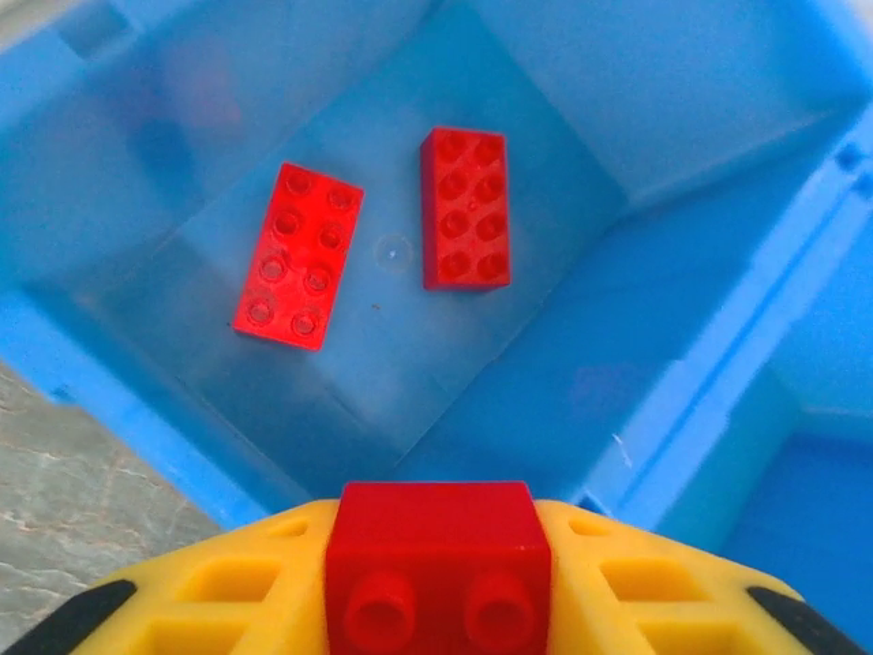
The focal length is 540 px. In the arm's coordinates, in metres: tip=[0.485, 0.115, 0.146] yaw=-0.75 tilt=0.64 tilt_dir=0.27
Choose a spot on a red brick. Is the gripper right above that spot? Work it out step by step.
Red brick: at (437, 553)
Going straight down, the gripper lands at: (436, 527)
Gap right in the image ≈ -0.008 m
Gap up in the image ≈ 0.004 m
Image right, in the arm's axes = (cos(yaw), sin(yaw)) = (cos(-0.75), sin(-0.75)) = (0.732, -0.682)
Image up, in the arm's axes = (-sin(yaw), cos(yaw)) = (0.682, 0.732)
Move = gap right * image right + gap up * image up = -0.008 * (0.732, -0.682) + 0.004 * (0.682, 0.732) = (-0.003, 0.008) m
New position = tip + move = (0.485, 0.115) + (-0.003, 0.008) = (0.482, 0.123) m
Length of the move = sqrt((-0.003)^2 + 0.008^2) = 0.009 m
Lined up (within 0.02 m)? 0.009 < 0.02, so yes
